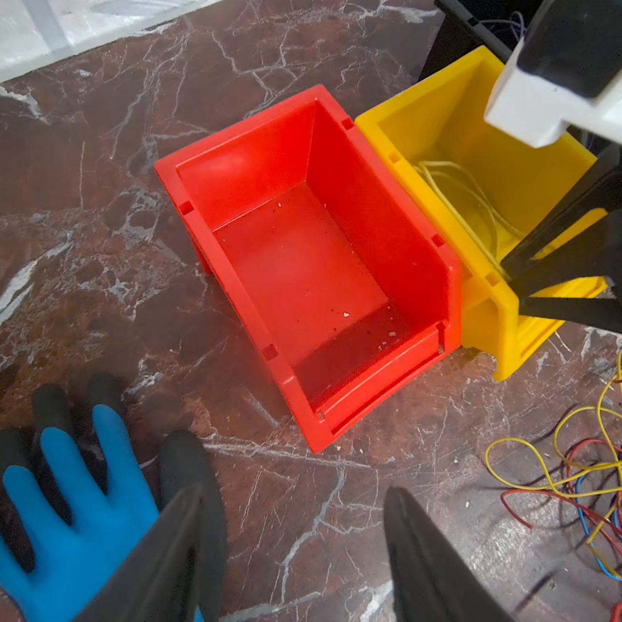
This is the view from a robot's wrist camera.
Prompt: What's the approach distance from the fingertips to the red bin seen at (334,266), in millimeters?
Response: 195

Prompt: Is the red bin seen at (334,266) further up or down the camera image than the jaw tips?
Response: up

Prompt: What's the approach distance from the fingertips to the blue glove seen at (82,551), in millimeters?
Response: 51

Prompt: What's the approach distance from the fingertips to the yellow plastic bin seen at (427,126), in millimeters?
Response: 245

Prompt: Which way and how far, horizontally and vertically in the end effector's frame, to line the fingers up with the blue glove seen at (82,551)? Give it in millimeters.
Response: left: 115 / down: 108

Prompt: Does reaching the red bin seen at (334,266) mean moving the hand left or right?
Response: right

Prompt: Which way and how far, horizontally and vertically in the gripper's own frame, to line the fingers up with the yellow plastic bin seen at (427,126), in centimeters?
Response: right: 10.7 / up: 8.4

